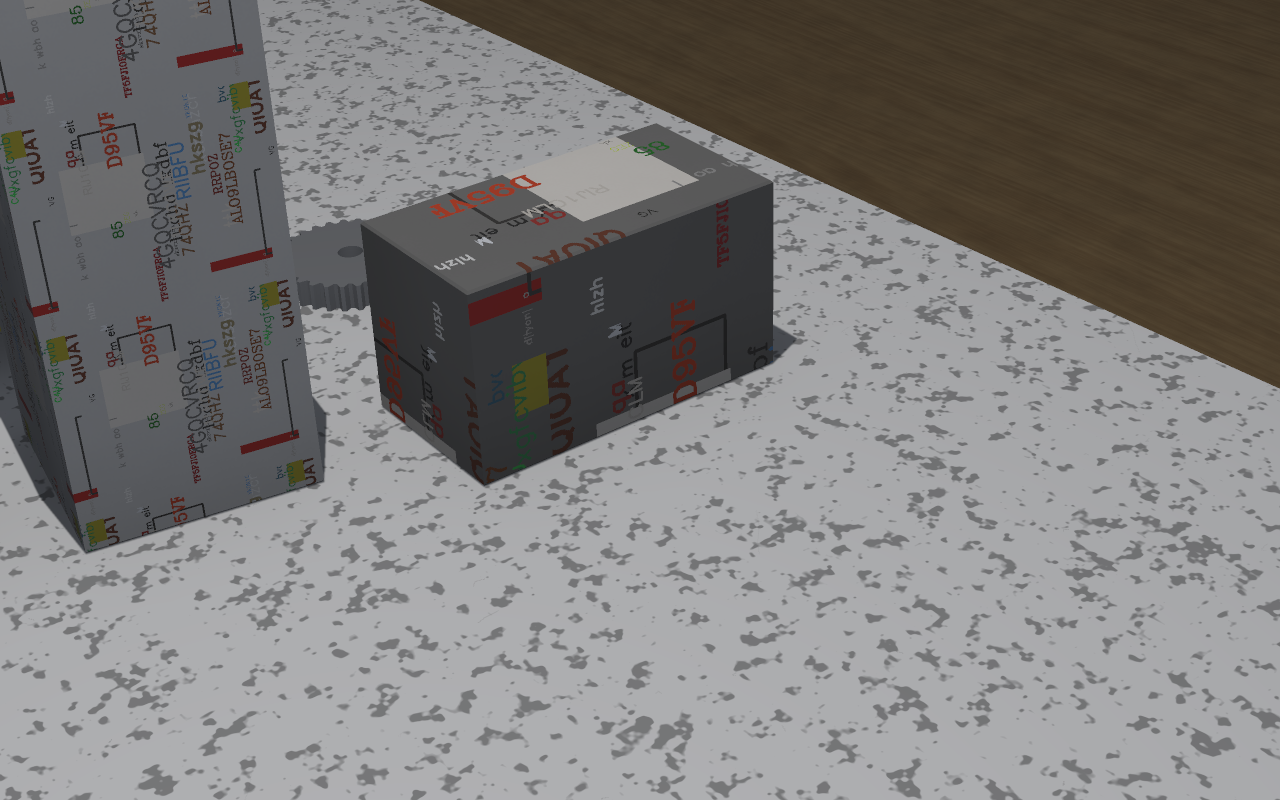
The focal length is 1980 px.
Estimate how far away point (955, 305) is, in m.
0.699
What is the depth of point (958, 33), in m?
3.008
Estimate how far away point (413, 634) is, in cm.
54.9
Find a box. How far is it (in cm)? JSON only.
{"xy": [570, 297], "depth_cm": 60.0}
